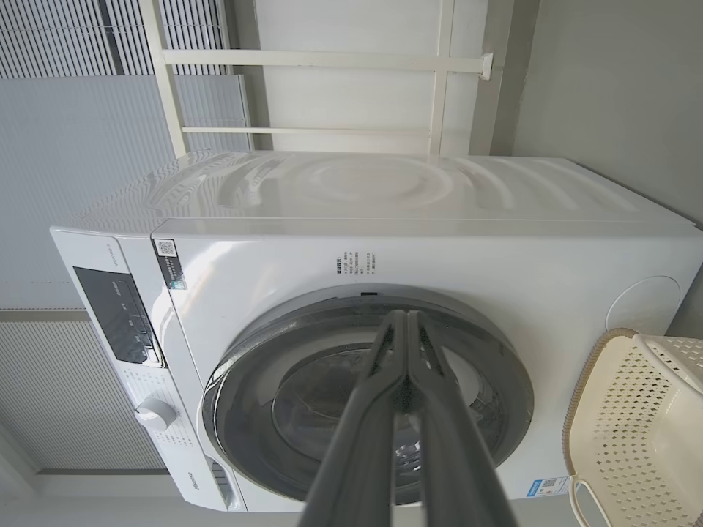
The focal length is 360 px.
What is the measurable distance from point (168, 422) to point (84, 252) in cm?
27.7

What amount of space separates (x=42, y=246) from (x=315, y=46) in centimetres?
124.7

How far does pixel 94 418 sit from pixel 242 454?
1.825 m

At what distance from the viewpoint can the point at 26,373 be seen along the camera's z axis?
5.755ft

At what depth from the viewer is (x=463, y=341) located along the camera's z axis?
0.406 meters

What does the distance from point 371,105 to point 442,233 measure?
2.819ft

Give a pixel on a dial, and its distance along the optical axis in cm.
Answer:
(154, 414), 54.0 cm

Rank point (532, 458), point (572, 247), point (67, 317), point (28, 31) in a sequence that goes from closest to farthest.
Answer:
1. point (572, 247)
2. point (532, 458)
3. point (28, 31)
4. point (67, 317)

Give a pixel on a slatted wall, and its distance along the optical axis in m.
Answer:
(38, 45), 1.113 m

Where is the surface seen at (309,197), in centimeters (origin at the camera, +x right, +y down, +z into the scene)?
(-5.5, -8.8, 48.6)

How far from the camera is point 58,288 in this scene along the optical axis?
60.20 inches

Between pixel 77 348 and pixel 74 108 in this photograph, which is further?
pixel 77 348

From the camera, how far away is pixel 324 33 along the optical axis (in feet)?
3.384

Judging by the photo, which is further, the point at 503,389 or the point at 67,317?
the point at 67,317

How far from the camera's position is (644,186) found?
0.510 metres

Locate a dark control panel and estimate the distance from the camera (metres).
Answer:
(119,314), 0.475 metres

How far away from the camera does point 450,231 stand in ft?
1.324

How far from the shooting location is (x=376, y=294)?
41.6 cm

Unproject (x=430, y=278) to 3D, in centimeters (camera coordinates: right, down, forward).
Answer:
(9.7, 1.8, 43.2)

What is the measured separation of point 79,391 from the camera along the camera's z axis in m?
1.790
